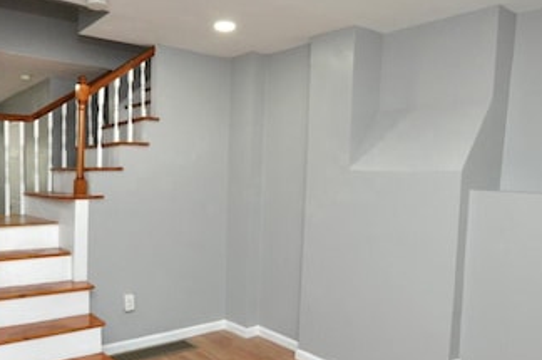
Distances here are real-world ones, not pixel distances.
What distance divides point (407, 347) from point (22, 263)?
8.64 ft

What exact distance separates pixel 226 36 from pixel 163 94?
2.34ft

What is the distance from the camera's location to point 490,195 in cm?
295

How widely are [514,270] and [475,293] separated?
259mm

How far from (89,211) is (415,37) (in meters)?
2.61

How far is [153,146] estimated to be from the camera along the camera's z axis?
3.86 meters

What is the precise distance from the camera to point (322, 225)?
12.0ft

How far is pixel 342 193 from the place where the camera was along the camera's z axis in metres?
3.51

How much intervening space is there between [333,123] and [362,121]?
20 cm

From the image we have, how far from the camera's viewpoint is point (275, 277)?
4.14m

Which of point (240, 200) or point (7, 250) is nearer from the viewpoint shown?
point (7, 250)

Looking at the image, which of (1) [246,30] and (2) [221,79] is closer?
(1) [246,30]

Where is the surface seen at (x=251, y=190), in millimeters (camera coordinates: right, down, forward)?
(-186, 97, 4220)

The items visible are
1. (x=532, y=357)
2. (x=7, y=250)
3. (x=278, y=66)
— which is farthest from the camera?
(x=278, y=66)

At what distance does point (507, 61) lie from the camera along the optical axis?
3141 millimetres

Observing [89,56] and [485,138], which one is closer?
[485,138]

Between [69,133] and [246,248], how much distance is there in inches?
96.7

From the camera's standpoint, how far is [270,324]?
417 cm

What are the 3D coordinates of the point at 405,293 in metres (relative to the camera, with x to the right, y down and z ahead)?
(0.84, 0.73, 3.13)

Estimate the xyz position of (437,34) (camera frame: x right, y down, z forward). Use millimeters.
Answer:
(1052, -928, 3327)

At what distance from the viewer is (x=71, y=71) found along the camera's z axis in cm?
456

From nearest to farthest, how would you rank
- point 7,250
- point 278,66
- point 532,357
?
point 532,357 → point 7,250 → point 278,66

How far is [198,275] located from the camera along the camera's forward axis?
4.17 m
